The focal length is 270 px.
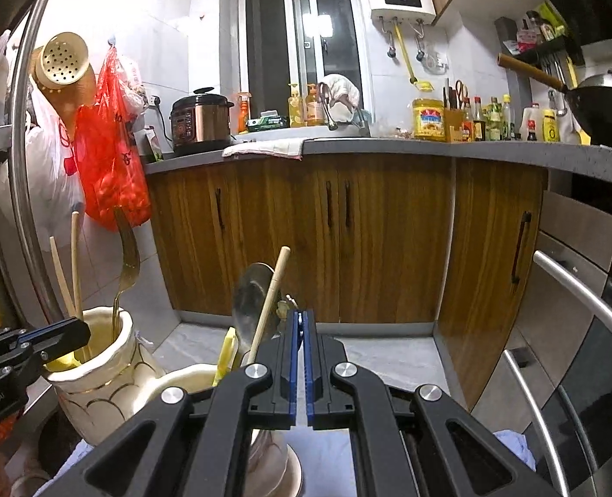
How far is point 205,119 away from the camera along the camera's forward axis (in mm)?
981

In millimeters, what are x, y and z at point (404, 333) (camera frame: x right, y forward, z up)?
(423, 1050, -362)

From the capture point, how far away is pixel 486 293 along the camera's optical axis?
0.57 m

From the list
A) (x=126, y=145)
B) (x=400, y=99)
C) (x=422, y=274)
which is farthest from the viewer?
(x=400, y=99)

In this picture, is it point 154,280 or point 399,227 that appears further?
point 154,280

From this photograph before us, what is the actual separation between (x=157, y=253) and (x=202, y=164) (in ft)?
1.60

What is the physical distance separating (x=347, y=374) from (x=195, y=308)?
1240 mm

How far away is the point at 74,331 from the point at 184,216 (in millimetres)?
968

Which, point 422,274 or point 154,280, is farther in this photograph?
point 154,280

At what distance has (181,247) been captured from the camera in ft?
3.46

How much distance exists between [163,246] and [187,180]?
0.33 metres

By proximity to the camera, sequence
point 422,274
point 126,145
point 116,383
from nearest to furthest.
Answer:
point 116,383 < point 126,145 < point 422,274

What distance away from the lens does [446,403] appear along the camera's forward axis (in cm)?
6.1

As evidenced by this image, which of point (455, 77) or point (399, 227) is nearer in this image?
point (399, 227)

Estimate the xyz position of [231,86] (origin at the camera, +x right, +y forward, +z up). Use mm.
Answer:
(-437, 1338, 971)

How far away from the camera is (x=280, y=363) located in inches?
3.34

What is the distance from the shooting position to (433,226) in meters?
0.87

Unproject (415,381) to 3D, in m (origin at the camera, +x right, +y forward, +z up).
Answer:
(0.407, 0.836, -0.485)

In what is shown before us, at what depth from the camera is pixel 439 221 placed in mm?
858

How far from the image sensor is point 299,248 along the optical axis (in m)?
0.97

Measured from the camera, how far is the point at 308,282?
1022 millimetres

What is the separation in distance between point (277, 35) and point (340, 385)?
6.096 feet
